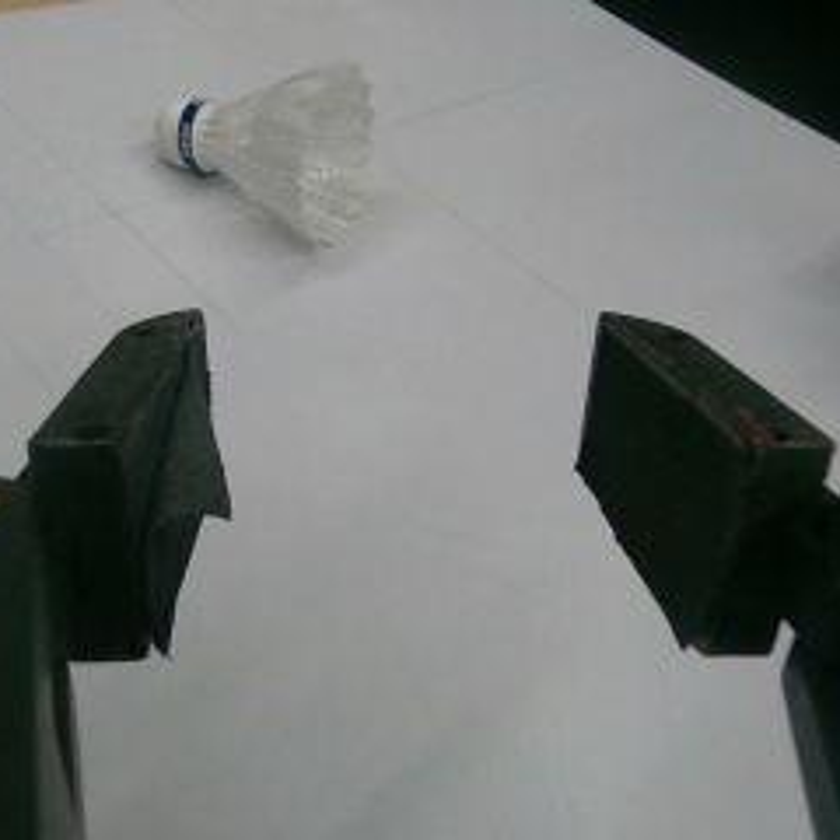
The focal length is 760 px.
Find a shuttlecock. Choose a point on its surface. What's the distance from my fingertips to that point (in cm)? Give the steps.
Where the fingertips would meet: at (395, 388), depth ≈ 10.8 cm
Shuttlecock: at (281, 138), depth ≈ 25.2 cm
Ahead = object depth − fingertip depth = 25.2 − 10.8 = 14.4 cm
Right of the fingertips ≈ -3.1 cm
Down from the fingertips ≈ -8.9 cm
Straight-line distance = √(ahead² + right² + down²) = √(14.4² + (-3.1)² + (-8.9)²) = 17.2 cm
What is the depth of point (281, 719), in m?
0.17
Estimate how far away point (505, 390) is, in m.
0.26
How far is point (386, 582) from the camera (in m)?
0.20
